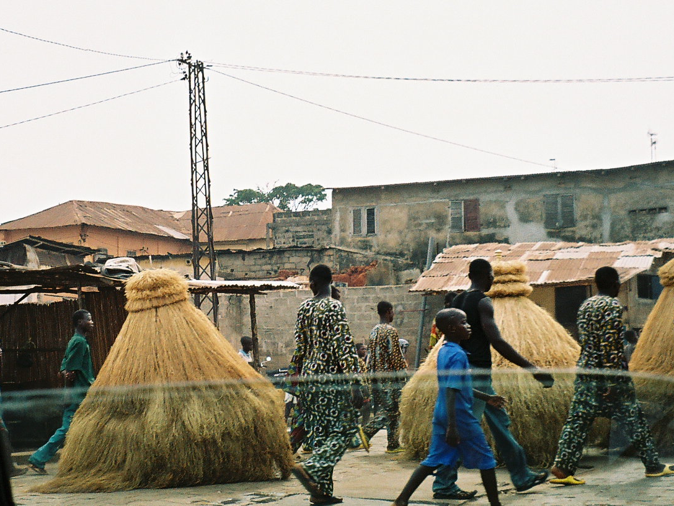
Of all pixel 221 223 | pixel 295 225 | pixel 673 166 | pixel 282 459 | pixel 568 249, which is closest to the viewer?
pixel 282 459

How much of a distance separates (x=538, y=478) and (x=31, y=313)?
8.43 meters

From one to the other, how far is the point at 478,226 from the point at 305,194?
92.1ft

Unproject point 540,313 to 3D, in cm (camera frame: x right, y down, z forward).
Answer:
(183, 54, 756)

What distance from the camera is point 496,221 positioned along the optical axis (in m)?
28.2

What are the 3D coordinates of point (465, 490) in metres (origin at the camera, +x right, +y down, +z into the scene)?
(0.92, 1.69, 5.99)

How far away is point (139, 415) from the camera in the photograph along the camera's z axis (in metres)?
6.46

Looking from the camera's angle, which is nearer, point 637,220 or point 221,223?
point 637,220

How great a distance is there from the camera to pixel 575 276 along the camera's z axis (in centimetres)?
1684

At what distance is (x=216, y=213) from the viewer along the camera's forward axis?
45.2 meters

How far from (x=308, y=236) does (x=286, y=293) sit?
1347 centimetres

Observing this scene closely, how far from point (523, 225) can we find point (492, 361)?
2145 centimetres

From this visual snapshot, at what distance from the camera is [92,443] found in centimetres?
641

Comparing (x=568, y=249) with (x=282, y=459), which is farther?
(x=568, y=249)

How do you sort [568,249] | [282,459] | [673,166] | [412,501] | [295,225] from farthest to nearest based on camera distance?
1. [295,225]
2. [673,166]
3. [568,249]
4. [282,459]
5. [412,501]

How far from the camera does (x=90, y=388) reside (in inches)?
269

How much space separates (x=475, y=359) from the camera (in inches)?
229

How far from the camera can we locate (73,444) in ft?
21.3

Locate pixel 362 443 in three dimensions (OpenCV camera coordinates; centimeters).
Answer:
(28, 209, 922)

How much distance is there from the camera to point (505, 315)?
291 inches

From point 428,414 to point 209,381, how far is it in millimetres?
1931

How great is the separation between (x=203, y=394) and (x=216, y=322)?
40.2 feet

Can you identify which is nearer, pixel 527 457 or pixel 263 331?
pixel 527 457
